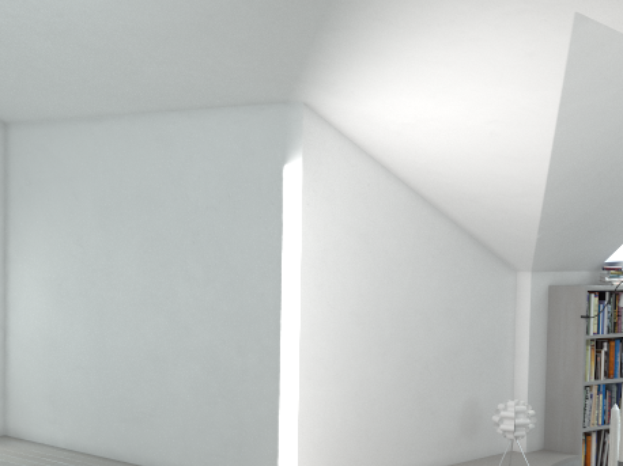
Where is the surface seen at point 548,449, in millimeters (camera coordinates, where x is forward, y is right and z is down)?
(9891, 1965, 1789)

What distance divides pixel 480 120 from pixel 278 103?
1421 millimetres

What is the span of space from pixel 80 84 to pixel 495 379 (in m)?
3.95

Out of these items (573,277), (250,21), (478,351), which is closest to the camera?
(250,21)

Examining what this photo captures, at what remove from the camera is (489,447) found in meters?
9.56

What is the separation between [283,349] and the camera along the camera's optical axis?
26.1 ft

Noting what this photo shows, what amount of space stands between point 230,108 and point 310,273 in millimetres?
1304

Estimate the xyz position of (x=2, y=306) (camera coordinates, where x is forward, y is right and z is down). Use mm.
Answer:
(10084, -2593, 617)

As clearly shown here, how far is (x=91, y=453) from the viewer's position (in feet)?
30.6

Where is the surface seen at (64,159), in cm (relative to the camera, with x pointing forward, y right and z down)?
(957, -195, -58)

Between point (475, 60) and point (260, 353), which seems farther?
point (260, 353)

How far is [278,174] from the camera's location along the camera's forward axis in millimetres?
8004

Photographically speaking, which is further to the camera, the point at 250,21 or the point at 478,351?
the point at 478,351

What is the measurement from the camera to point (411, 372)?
28.8 ft

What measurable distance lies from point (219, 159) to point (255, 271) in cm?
84

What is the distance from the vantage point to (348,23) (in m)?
6.68

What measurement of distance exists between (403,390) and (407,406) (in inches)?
5.4

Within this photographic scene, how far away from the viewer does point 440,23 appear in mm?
6392

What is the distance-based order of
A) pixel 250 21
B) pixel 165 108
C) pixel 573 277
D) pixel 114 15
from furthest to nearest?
pixel 573 277 > pixel 165 108 > pixel 114 15 > pixel 250 21

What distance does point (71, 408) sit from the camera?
950cm

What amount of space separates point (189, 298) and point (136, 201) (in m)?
0.91

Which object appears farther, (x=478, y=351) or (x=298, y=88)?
(x=478, y=351)

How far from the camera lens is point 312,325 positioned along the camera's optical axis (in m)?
7.96
